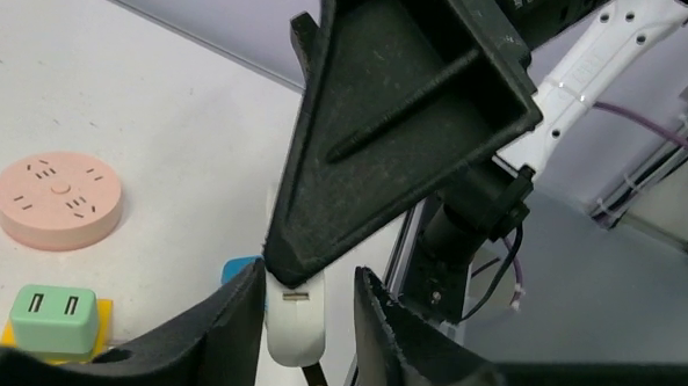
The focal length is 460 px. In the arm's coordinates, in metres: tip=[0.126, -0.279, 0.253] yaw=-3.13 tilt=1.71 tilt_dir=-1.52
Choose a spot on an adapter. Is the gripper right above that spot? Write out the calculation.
Adapter: at (57, 199)
Spot straight below the gripper: (309, 274)
Offset right in the picture ≈ -0.182 m
Offset up in the picture ≈ 0.202 m
Picture right, in the arm's axes = (cos(yaw), sin(yaw)) = (cos(-3.13), sin(-3.13)) = (-1.000, -0.012)
Picture up, in the arm's axes = (-sin(yaw), cos(yaw)) = (0.012, -1.000)
Move = offset right * picture right + offset up * picture up = -0.182 * (-1.000, -0.012) + 0.202 * (0.012, -1.000) = (0.184, -0.200) m
Goal = tip + move = (0.126, -0.279) + (0.184, -0.200) = (0.310, -0.479) m
Length of the move = sqrt(0.184^2 + (-0.200)^2) = 0.272 m
Lined up (within 0.02 m)? 0.272 >= 0.02, so no
